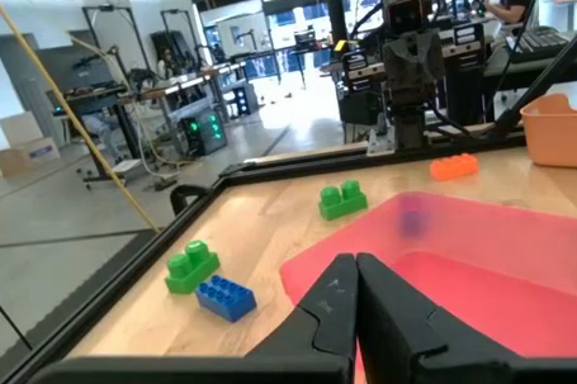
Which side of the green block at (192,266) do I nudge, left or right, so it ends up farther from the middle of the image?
right
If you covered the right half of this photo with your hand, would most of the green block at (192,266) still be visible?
yes
